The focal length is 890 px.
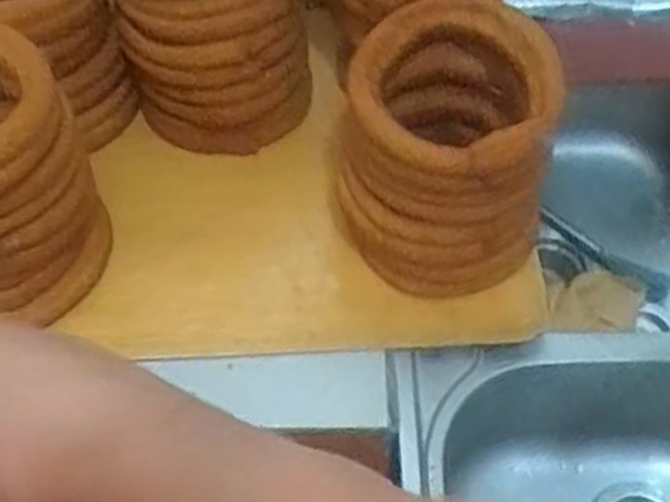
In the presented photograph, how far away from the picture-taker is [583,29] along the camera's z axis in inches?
40.09

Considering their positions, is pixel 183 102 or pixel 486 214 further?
pixel 183 102

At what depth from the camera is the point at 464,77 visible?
2.595ft

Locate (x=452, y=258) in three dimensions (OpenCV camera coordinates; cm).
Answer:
(9.4, 0.6, 72.2)

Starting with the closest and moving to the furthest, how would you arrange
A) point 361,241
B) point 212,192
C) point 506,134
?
1. point 506,134
2. point 361,241
3. point 212,192

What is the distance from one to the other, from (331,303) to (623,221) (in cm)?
48.4

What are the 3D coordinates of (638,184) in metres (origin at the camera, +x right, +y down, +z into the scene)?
(0.358, -0.078, 1.071)

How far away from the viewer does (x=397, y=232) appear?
2.373 feet

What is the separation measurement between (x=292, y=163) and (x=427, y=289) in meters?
0.183

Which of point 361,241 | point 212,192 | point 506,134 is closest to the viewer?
point 506,134

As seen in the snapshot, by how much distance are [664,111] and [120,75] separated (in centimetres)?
59.6

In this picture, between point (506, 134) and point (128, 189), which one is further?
point (128, 189)

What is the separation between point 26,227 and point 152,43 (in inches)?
8.89

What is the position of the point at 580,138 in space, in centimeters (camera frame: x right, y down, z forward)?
(29.1, -13.4, 107.7)

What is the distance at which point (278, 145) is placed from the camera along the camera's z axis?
0.865 m

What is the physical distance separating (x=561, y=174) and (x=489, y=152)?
0.493m

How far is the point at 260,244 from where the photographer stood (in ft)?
2.575

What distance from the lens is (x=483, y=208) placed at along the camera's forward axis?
681mm

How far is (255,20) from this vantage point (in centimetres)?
77.0

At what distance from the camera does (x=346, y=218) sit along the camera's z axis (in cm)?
75.8

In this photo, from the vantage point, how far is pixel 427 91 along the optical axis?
2.610 ft

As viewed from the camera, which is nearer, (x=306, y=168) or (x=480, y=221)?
(x=480, y=221)

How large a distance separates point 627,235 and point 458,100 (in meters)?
0.402
